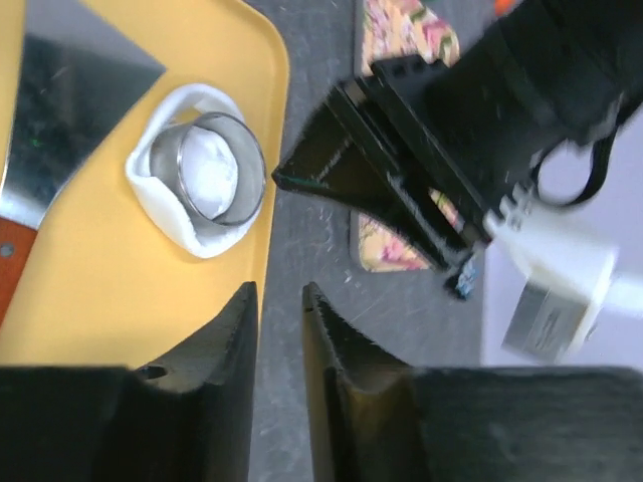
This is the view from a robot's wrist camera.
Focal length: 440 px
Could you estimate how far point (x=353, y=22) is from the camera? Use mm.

422

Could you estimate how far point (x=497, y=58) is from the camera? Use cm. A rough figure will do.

17

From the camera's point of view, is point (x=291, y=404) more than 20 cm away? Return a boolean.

true

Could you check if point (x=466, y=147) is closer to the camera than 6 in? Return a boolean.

false

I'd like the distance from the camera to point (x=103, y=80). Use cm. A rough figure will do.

24

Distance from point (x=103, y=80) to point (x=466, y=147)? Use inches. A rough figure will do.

8

